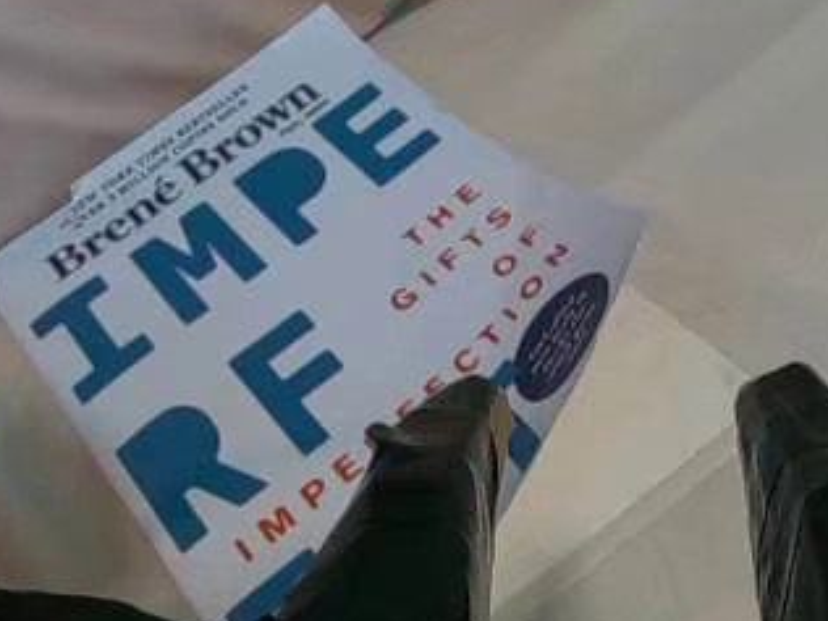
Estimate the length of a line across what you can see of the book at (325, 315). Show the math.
True size ≈ 13.8 cm
Edge pixels: (108, 473), (529, 169)
Size in pixels = √((529 - 108)² + (473 - 169)²) = 519 px
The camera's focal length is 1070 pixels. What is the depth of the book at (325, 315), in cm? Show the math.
Distance = focal length · true size / size in pixels = 1070 · 13.8 / 519 = 28.5 cm
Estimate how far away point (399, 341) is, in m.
0.274
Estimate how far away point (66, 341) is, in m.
0.296
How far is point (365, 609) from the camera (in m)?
0.070
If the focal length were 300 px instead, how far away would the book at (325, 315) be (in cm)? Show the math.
Distance = focal length · true size / size in pixels = 300 · 13.8 / 519 = 8.0 cm
